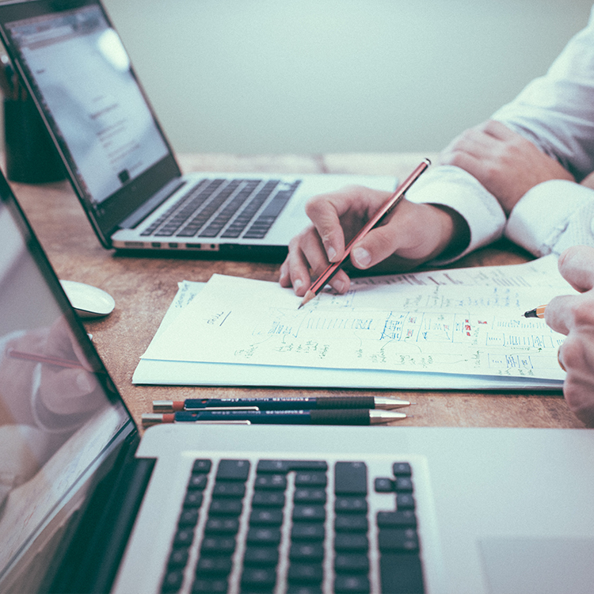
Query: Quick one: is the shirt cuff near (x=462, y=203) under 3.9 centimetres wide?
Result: no
